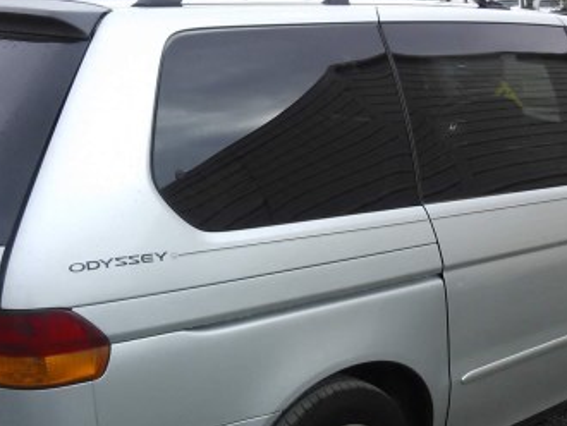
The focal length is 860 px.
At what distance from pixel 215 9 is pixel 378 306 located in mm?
950

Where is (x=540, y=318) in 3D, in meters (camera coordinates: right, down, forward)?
(0.91, 0.37, 3.00)

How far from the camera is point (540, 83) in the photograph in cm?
319

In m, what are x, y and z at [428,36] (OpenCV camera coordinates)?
(0.48, -0.58, 2.86)

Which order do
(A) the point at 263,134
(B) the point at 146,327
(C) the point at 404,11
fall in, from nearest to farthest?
1. (B) the point at 146,327
2. (A) the point at 263,134
3. (C) the point at 404,11

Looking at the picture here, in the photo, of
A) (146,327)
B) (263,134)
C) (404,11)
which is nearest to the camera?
(146,327)

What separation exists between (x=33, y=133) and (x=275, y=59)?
75cm

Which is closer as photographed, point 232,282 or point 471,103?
point 232,282

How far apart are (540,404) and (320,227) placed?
1.37m

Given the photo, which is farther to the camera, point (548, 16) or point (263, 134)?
point (548, 16)

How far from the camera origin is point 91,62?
6.93 feet

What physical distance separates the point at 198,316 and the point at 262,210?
356 millimetres

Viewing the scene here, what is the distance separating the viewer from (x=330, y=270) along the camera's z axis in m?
2.32

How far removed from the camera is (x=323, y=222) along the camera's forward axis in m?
2.36

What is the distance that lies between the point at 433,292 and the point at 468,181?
426 millimetres

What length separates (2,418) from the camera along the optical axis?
1.93m

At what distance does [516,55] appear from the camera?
3151 mm

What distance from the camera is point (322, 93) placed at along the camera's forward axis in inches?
99.4

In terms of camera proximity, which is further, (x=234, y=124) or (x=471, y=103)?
(x=471, y=103)

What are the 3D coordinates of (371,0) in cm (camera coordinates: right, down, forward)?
(30, -72, 299)

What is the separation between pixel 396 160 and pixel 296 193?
42 centimetres

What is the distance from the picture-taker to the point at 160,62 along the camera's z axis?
2.21m

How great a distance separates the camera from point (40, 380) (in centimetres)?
190
